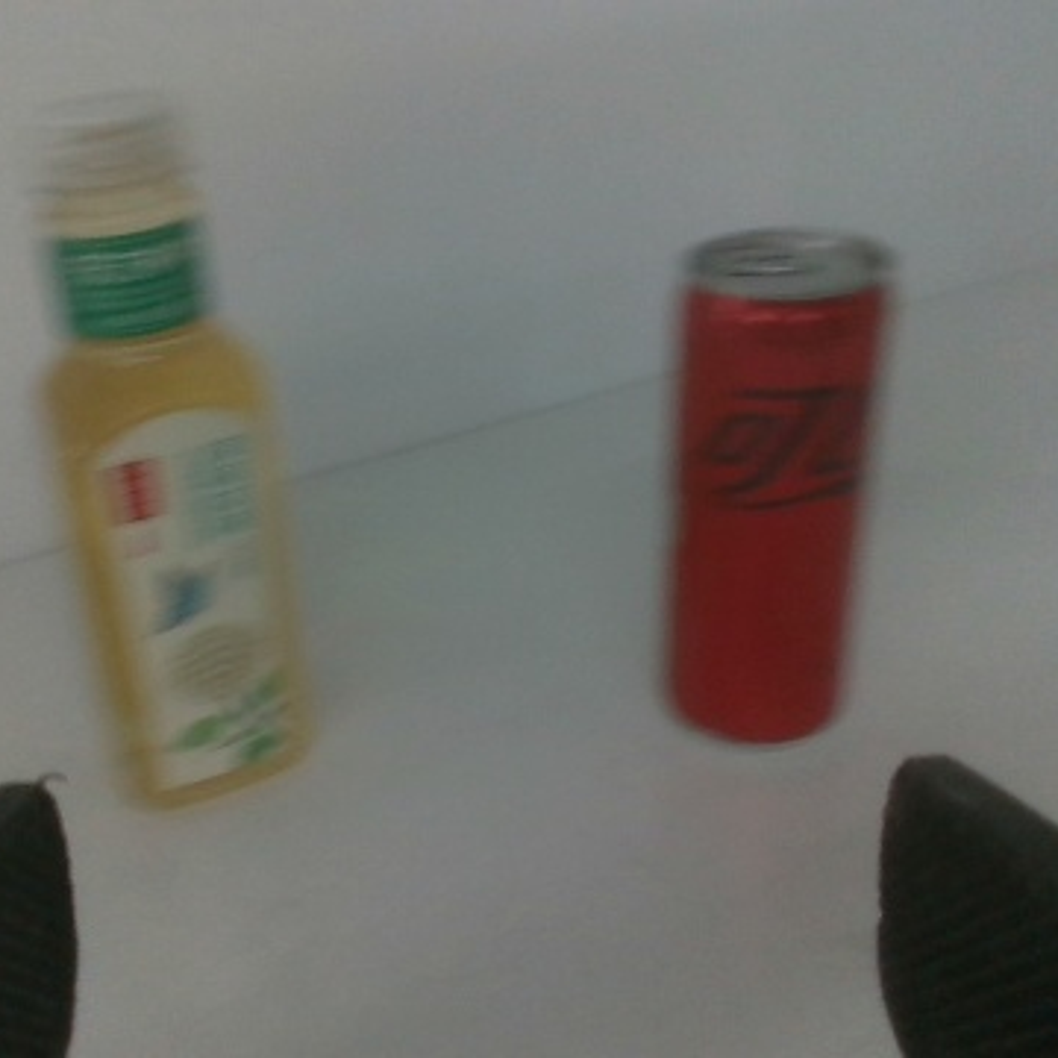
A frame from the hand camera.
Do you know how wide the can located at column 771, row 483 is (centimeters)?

about 5.0cm

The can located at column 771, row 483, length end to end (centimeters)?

about 15.4cm

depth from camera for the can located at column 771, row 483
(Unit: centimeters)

about 36.5cm

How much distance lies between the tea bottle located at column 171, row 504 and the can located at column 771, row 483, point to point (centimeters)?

about 16.5cm

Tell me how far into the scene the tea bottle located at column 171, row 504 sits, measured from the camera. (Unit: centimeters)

about 36.9cm

